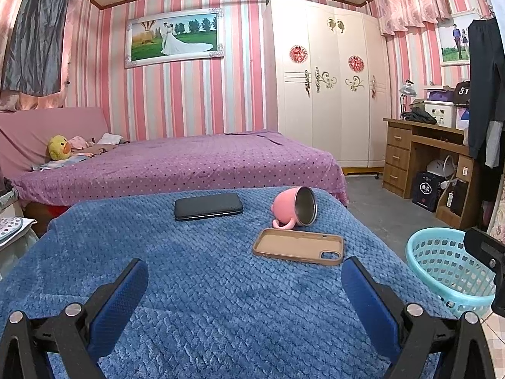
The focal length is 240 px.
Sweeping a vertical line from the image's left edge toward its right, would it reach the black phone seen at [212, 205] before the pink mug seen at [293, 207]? yes
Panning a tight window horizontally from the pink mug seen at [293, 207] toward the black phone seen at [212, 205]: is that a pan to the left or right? left
